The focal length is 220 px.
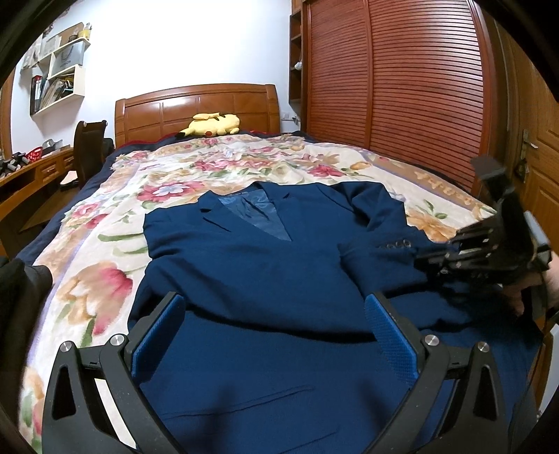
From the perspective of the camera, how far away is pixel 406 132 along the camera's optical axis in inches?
31.16

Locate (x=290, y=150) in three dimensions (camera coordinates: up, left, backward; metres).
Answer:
(0.444, -0.082, -1.062)

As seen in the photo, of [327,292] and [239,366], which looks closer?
[239,366]

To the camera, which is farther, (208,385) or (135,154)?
(135,154)

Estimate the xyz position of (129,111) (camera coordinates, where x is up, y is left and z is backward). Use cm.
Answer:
(98.0, 113.4, -120.6)

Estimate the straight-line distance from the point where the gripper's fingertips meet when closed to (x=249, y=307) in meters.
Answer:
0.082

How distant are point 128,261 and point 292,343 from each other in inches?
10.69

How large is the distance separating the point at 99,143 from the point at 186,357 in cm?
142.9

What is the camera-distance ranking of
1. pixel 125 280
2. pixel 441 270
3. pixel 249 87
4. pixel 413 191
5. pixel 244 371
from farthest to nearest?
1. pixel 249 87
2. pixel 413 191
3. pixel 125 280
4. pixel 441 270
5. pixel 244 371

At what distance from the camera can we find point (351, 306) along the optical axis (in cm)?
21.0

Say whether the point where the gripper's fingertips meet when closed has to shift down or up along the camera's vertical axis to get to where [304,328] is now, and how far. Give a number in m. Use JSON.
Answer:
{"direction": "down", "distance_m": 0.050}

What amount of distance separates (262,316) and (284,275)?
0.239 ft

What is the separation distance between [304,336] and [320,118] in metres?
1.548

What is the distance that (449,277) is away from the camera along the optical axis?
198 mm

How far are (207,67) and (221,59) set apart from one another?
0.488 feet

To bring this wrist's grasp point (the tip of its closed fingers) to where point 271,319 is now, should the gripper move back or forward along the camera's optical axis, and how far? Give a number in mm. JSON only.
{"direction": "forward", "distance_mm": 63}

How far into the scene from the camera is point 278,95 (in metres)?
1.699

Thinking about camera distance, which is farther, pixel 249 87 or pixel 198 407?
pixel 249 87

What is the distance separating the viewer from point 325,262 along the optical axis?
0.917 ft

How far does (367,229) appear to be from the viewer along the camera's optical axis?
0.346 meters

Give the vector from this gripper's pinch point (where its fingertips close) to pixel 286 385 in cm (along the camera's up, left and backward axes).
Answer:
(-8.1, -0.9, -0.9)

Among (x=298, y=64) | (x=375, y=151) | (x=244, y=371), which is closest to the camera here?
(x=244, y=371)

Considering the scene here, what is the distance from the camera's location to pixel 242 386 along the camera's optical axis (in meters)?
0.137

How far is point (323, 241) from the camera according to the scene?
0.331 metres

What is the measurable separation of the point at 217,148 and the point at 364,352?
1.280m

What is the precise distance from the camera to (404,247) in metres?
0.251

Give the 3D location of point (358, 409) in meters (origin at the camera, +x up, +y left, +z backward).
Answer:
(-0.131, -0.063, -0.115)
